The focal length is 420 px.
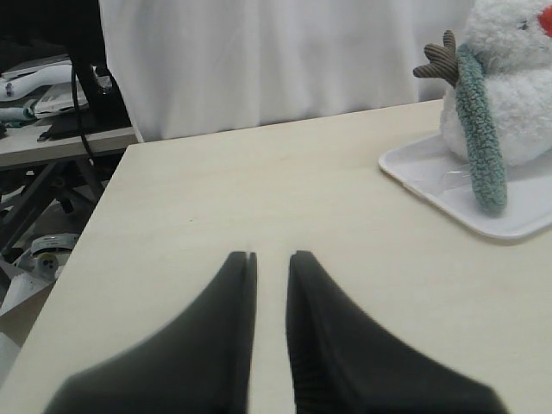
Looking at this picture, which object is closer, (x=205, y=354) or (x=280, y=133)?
(x=205, y=354)

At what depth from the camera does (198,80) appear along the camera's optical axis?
66.6 cm

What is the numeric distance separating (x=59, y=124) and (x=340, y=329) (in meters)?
0.858

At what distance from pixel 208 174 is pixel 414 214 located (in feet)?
0.933

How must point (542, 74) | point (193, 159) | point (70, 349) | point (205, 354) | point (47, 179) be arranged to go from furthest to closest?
point (47, 179) > point (193, 159) > point (542, 74) > point (70, 349) > point (205, 354)

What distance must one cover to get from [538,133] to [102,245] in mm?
489

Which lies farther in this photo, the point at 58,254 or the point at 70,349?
the point at 58,254

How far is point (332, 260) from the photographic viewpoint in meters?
0.408

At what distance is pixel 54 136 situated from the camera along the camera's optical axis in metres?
0.783

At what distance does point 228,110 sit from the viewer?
0.695 meters

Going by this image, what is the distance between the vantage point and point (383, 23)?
0.643m

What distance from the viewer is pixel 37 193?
3.547 feet

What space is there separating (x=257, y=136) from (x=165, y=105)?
6.27 inches

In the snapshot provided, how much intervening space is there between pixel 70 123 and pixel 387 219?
632 millimetres

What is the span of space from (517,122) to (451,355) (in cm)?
26.6

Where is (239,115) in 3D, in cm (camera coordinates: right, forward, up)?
(-5.8, 69.8, 12.0)

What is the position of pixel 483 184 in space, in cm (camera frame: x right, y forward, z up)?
(21.1, 43.3, 0.4)

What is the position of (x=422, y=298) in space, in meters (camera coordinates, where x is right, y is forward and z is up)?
(0.122, 0.354, -0.092)

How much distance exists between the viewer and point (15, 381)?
34.5 cm

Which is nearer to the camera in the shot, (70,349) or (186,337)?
(186,337)

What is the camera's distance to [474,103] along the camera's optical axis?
44.9 cm

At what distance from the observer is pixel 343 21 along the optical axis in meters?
0.639

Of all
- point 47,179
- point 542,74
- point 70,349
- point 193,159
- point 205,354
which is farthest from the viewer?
point 47,179
